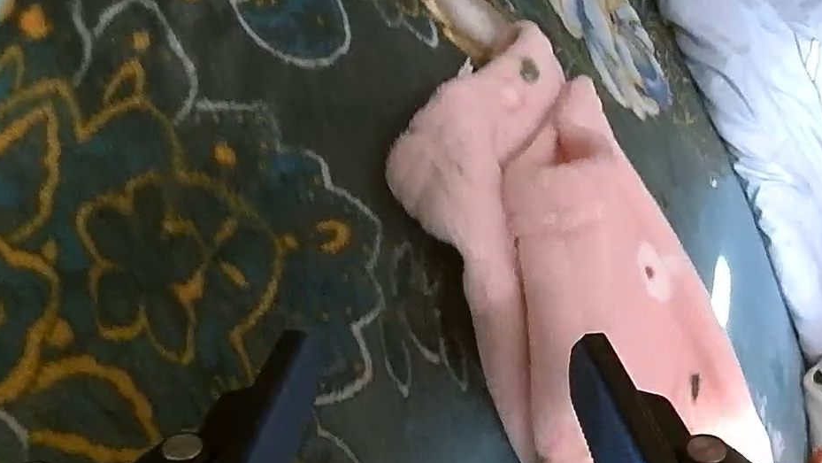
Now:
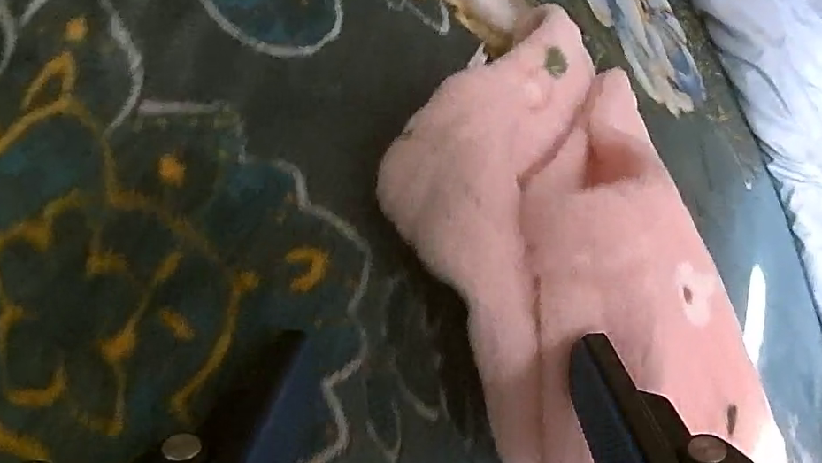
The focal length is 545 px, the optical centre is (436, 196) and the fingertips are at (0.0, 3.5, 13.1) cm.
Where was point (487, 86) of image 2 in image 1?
[472, 91]
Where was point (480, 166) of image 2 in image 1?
[469, 155]
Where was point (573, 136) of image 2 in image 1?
[544, 131]
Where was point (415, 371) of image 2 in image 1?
[420, 322]
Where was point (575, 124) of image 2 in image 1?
[546, 122]
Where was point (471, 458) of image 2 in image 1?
[466, 396]
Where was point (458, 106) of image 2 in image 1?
[450, 108]
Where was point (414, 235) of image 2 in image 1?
[418, 209]
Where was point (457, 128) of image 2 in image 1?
[450, 125]
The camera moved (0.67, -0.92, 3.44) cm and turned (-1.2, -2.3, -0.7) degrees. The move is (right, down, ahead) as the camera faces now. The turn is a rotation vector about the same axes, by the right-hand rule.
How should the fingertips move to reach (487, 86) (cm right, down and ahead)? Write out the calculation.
In image 1: (472, 91)
Lens distortion: small
With the camera's turn undone = (472, 91) rotated by (1.2, 2.3, 0.7) degrees = (496, 79)
Shift in x = 496 - 487 = 9 px, too small to triangulate
Depth ≈ 15.0 cm
Right of the camera = (x - centre x) × depth / focal length = (487 - 436) × 15.0 / 545 = 1.4 cm
Down from the camera = (y - centre y) × depth / focal length = (86 - 196) × 15.0 / 545 = -3.0 cm
Offset = (right, down, depth) - fingertips = (1.4, -3.0, 15.0) - (0.0, 3.5, 13.1) = (1.4, -6.5, 1.9) cm
Would closing now pinch that exact spot? no
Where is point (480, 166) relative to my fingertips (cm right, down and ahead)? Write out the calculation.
In image 1: (469, 155)
Lens distortion: small
With the camera's turn undone = (469, 155) rotated by (1.2, 2.3, 0.7) degrees = (492, 144)
Shift in y = 144 - 166 = -22 px
Pixels from centre = 144 - 196 = -52 px
Depth = (focal length × move down - pixels from centre × move ahead) / shift = (545 × (-0.92) - (-52) × 3.44) / (-22) = (-501.4 - (-178.88)) / (-22) = -322.52 / (-22) = 14.7 cm
Right of the camera = (x - centre x) × depth / focal length = (480 - 436) × 14.7 / 545 = 1.2 cm
Down from the camera = (y - centre y) × depth / focal length = (166 - 196) × 14.7 / 545 = -0.8 cm
Offset = (right, down, depth) - fingertips = (1.2, -0.8, 14.7) - (0.0, 3.5, 13.1) = (1.2, -4.3, 1.6) cm
Would closing now pinch that exact spot? no
